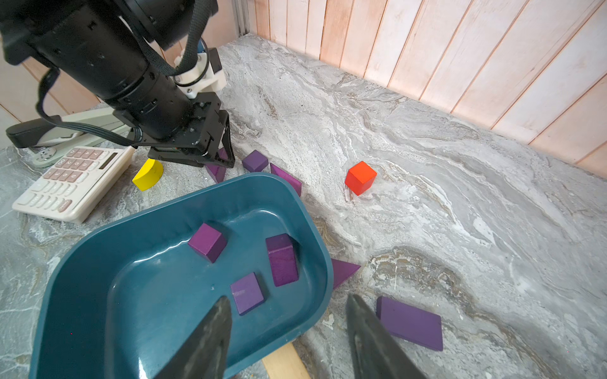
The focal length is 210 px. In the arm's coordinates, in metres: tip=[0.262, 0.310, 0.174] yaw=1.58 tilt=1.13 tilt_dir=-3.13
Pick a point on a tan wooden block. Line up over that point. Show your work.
Tan wooden block: pixel (286, 360)
Where the gripper would land: (293, 333)
Gap right in the picture: about -0.007 m
Gap up in the picture: about -0.016 m
Picture right, in the arm's axes = (cos(yaw), sin(yaw)) = (cos(1.58), sin(1.58)) = (-0.009, 1.000)
Picture up, in the arm's axes = (-sin(yaw), cos(yaw)) = (-1.000, -0.009)
Move = gap right * picture right + gap up * picture up = -0.007 * (-0.009, 1.000) + (-0.016) * (-1.000, -0.009) = (0.016, -0.007) m
Target = tip + move = (0.262, 0.310) + (0.016, -0.007) = (0.278, 0.303) m
Length of the move = sqrt(0.016^2 + (-0.007)^2) = 0.017 m
Lined up before moving (within 0.02 m)? 0.017 < 0.02, so yes
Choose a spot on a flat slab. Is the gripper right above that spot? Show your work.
Flat slab: pixel (408, 323)
Where the gripper would land: (293, 333)
Gap right in the picture: about 0.119 m
Gap up in the picture: about 0.014 m
Picture right, in the arm's axes = (cos(yaw), sin(yaw)) = (cos(1.58), sin(1.58)) = (-0.009, 1.000)
Picture up, in the arm's axes = (-sin(yaw), cos(yaw)) = (-1.000, -0.009)
Move = gap right * picture right + gap up * picture up = 0.119 * (-0.009, 1.000) + 0.014 * (-1.000, -0.009) = (-0.015, 0.119) m
Target = tip + move = (0.262, 0.310) + (-0.015, 0.119) = (0.247, 0.429) m
Length of the move = sqrt((-0.015)^2 + 0.119^2) = 0.120 m
Lined up (within 0.02 m)? 0.120 >= 0.02, so no
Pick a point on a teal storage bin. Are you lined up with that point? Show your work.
Teal storage bin: pixel (148, 295)
Where the gripper would land: (293, 333)
Gap right in the picture: about -0.171 m
Gap up in the picture: about 0.041 m
Picture right, in the arm's axes = (cos(yaw), sin(yaw)) = (cos(1.58), sin(1.58)) = (-0.009, 1.000)
Picture up, in the arm's axes = (-sin(yaw), cos(yaw)) = (-1.000, -0.009)
Move = gap right * picture right + gap up * picture up = -0.171 * (-0.009, 1.000) + 0.041 * (-1.000, -0.009) = (-0.039, -0.171) m
Target = tip + move = (0.262, 0.310) + (-0.039, -0.171) = (0.223, 0.139) m
Length of the move = sqrt((-0.039)^2 + (-0.171)^2) = 0.175 m
Lined up (within 0.02 m)? 0.175 >= 0.02, so no
